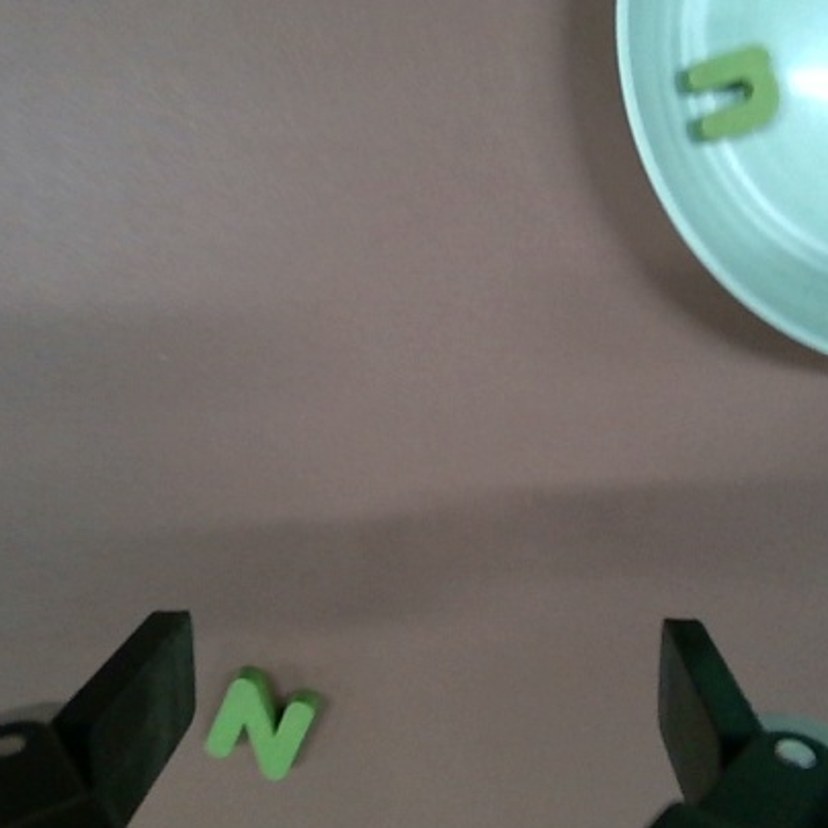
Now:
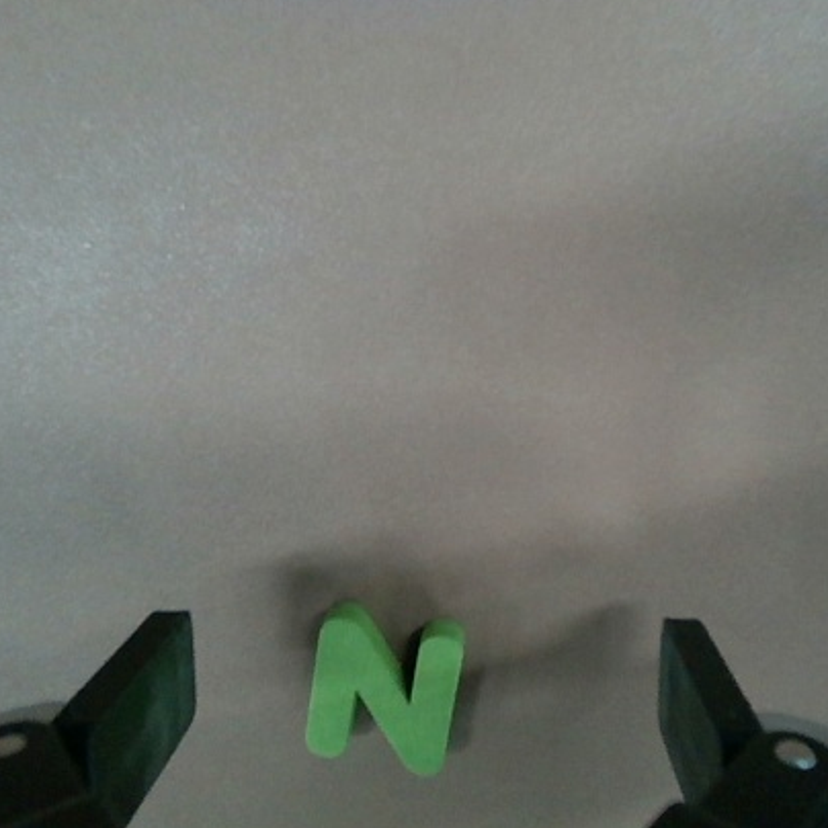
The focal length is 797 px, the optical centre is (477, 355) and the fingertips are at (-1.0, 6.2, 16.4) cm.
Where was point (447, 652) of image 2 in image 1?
[304, 712]
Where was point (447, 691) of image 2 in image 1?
[299, 734]
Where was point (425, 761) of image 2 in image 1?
[275, 771]
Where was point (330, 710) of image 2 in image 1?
[225, 730]
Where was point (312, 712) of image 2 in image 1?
[214, 729]
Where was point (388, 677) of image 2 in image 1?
[265, 719]
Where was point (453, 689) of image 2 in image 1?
[303, 733]
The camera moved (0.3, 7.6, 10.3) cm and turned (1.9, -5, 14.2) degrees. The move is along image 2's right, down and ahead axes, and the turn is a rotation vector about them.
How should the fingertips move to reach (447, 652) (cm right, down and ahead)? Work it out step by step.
Same point in image 1: (304, 712)
Lens distortion: small
With the camera's turn undone = (304, 712) rotated by (-1.9, 5, -14.2) degrees = (469, 764)
Disparity in y = 764 − 652 = 112 px
Pixels from centre = 764 − 355 = 409 px
Depth = (focal length × move down − pixels from centre × move ahead) / disparity = (797 × 7.6 − 409 × 10.3) / 112 = (6057.2 − 4212.7) / 112 = 1844.5 / 112 = 16.5 cm
Right of the camera = (x − centre x) × depth / focal length = (447 − 477) × 16.5 / 797 = -0.6 cm
Down from the camera = (y − centre y) × depth / focal length = (652 − 355) × 16.5 / 797 = 6.1 cm
From the fingertips = (right, down, depth) − fingertips = (-0.6, 6.1, 16.5) − (-1.0, 6.2, 16.4) = (0.4, -0.1, 0.1) cm
Between the fingers? yes
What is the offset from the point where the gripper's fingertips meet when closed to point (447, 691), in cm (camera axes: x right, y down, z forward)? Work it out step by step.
Same point in image 1: (299, 734)
Lens distortion: small
With the camera's turn undone = (299, 734) rotated by (-1.9, 5, -14.2) degrees = (469, 787)
Disparity in y = 787 − 691 = 96 px
Pixels from centre = 787 − 355 = 432 px
Depth = (focal length × move down − pixels from centre × move ahead) / disparity = (797 × 7.6 − 432 × 10.3) / 96 = (6057.2 − 4449.6) / 96 = 1607.6 / 96 = 16.7 cm
Right of the camera = (x − centre x) × depth / focal length = (447 − 477) × 16.7 / 797 = -0.6 cm
Down from the camera = (y − centre y) × depth / focal length = (691 − 355) × 16.7 / 797 = 7.0 cm
From the fingertips = (right, down, depth) − fingertips = (-0.6, 7.0, 16.7) − (-1.0, 6.2, 16.4) = (0.4, 0.8, 0.3) cm
Between the fingers? yes
